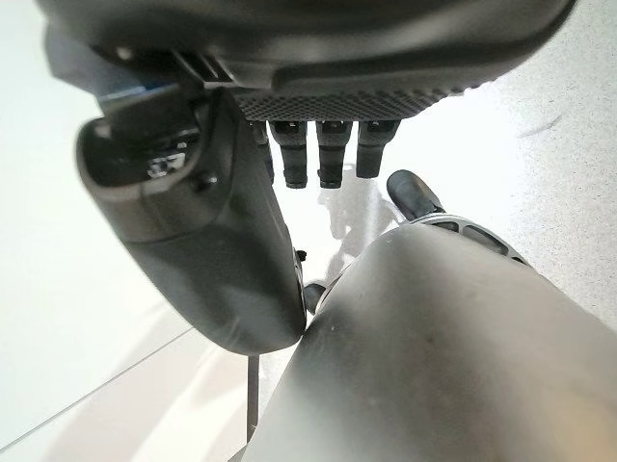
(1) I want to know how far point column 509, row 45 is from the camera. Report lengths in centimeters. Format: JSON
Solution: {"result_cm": 5.2}
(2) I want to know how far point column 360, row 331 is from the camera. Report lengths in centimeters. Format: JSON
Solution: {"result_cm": 7.2}
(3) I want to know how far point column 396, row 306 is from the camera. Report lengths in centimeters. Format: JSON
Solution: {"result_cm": 7.2}
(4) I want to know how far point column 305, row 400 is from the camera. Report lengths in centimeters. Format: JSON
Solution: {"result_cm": 6.7}
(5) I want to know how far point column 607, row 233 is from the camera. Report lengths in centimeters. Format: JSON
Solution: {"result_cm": 54.8}
